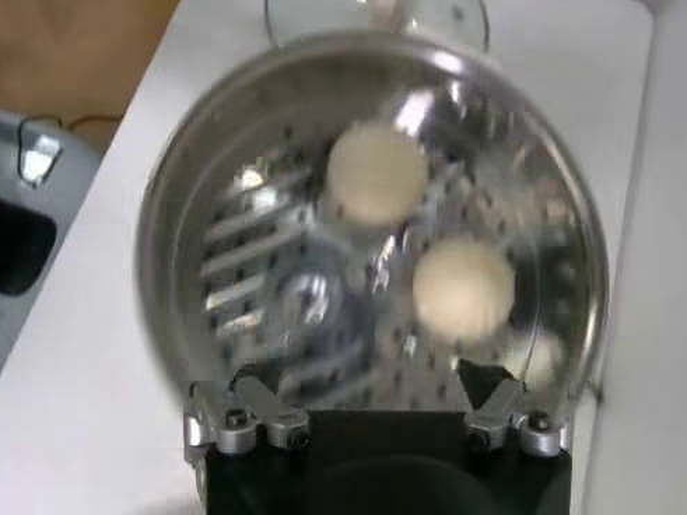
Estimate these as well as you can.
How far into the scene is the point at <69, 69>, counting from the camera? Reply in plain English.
The estimated depth of the point at <69, 69> from the camera is 1137 mm.
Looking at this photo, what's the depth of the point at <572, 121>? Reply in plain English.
The image puts the point at <572, 121> at a depth of 586 mm.
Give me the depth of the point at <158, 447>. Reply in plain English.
The camera sees the point at <158, 447> at a depth of 434 mm.
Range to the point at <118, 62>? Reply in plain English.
The depth of the point at <118, 62> is 1162 mm.
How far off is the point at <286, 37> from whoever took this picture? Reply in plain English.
From the lens, the point at <286, 37> is about 538 mm away.
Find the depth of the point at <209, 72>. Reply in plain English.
Judging by eye, the point at <209, 72> is 518 mm from the camera.
